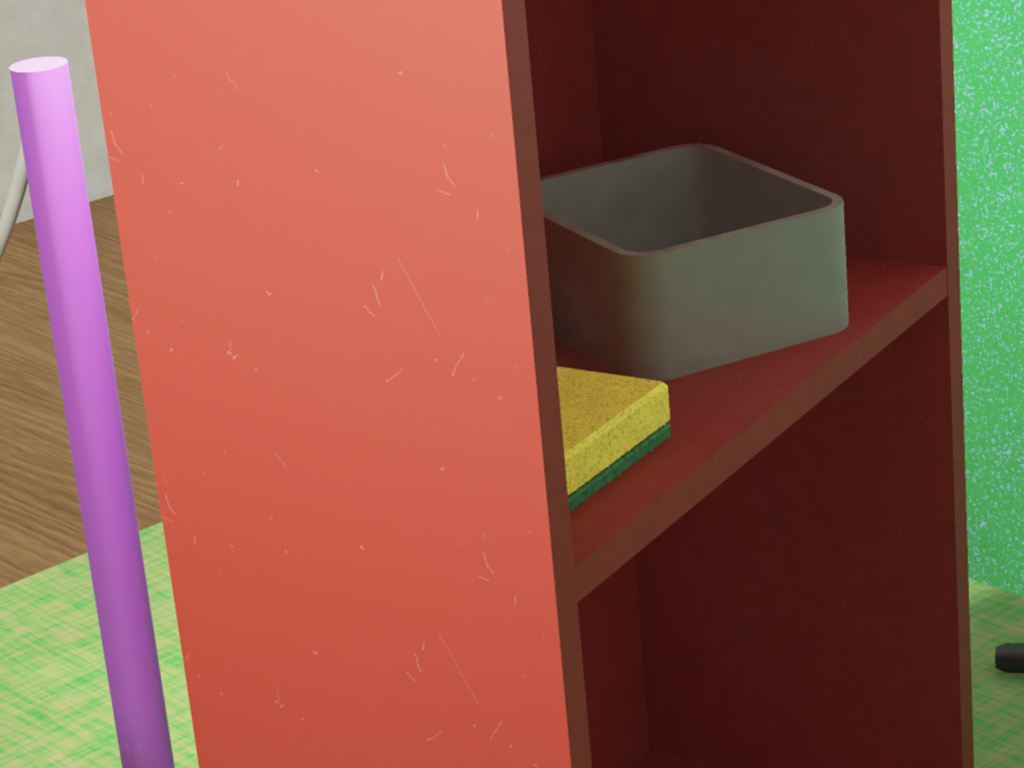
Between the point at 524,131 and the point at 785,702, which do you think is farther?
the point at 785,702

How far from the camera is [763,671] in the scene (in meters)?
1.411

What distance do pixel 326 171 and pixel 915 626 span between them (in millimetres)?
506

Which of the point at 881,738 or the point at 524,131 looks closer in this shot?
the point at 524,131

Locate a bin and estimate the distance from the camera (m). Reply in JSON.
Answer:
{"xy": [698, 280], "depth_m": 1.157}

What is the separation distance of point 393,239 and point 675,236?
356 mm

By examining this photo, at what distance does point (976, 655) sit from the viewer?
157.1 centimetres

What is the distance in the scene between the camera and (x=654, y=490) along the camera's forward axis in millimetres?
1056

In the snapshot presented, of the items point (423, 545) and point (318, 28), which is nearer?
point (318, 28)

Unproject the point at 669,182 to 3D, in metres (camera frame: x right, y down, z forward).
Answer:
(0.076, -0.097, 1.290)

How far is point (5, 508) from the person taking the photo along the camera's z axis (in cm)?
373.8

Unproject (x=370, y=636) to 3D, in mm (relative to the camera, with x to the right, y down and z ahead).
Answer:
(-55, 98, 1044)

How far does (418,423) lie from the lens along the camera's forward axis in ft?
3.254

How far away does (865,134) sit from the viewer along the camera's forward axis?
126.6 centimetres

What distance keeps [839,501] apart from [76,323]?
388 mm

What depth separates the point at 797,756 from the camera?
1.420 meters

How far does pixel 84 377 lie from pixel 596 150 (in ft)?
0.910

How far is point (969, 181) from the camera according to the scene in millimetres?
1818
